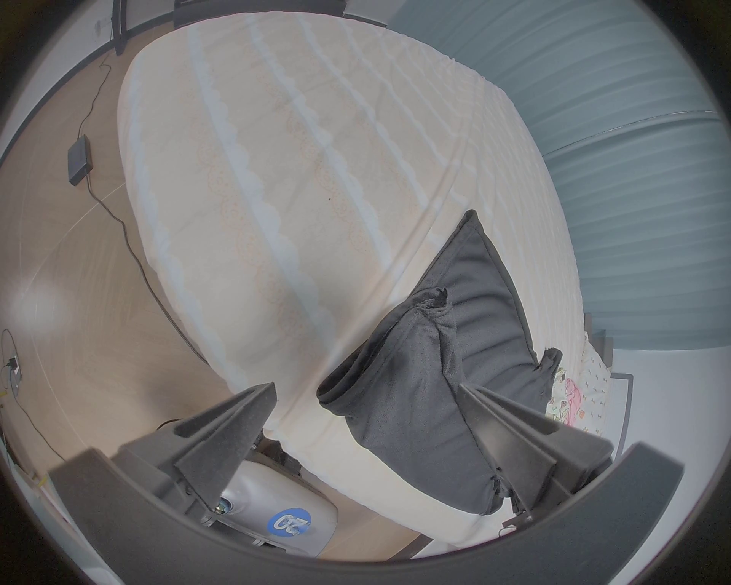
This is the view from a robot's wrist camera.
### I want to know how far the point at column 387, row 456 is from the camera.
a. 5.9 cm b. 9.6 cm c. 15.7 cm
c.

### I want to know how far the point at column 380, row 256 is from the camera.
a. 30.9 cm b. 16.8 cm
b.

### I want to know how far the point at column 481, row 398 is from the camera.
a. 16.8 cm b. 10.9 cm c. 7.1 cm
c.

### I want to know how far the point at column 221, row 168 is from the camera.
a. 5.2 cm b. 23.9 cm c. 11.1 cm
c.

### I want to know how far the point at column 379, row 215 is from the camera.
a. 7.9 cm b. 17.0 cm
b.

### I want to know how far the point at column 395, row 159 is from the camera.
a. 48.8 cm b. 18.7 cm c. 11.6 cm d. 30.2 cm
b.

